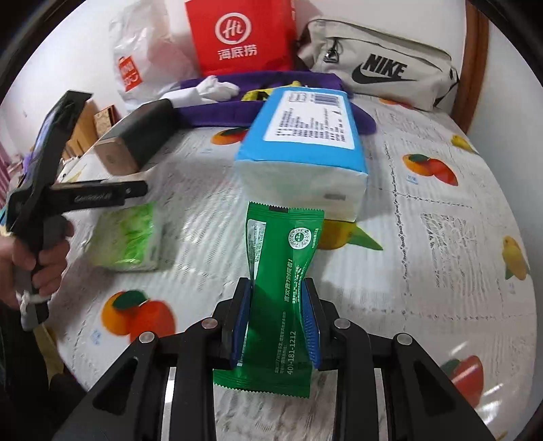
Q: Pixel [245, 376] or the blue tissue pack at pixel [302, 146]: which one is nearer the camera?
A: pixel [245, 376]
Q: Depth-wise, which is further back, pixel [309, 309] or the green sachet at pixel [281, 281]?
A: green sachet at pixel [281, 281]
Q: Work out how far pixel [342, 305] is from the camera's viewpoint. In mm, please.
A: 124
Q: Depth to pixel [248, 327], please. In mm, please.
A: 107
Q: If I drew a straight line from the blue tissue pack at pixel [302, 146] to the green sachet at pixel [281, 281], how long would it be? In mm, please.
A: 89
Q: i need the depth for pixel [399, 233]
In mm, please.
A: 152
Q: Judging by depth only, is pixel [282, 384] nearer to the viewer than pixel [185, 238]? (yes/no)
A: yes
